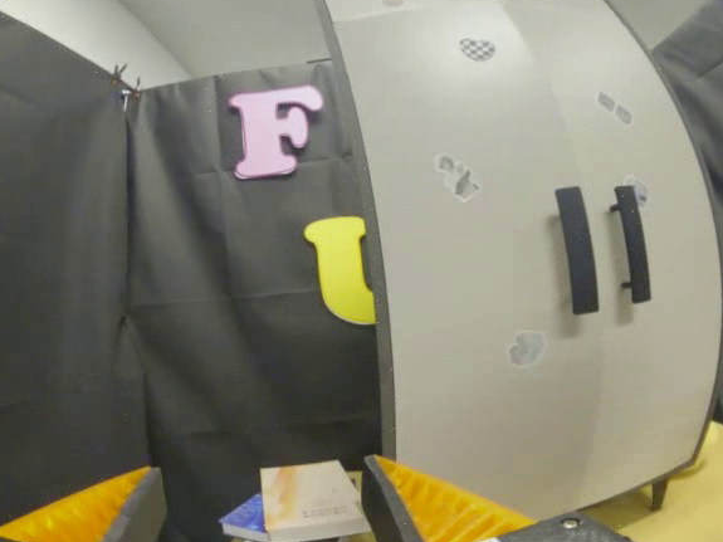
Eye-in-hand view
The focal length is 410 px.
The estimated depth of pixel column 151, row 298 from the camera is 98.9 cm.
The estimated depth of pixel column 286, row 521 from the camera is 58.7 cm.
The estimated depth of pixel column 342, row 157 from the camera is 115.2 cm.
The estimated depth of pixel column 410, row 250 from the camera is 46.4 cm.
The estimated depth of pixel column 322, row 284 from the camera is 107.6 cm.
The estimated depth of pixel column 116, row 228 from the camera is 95.7 cm.
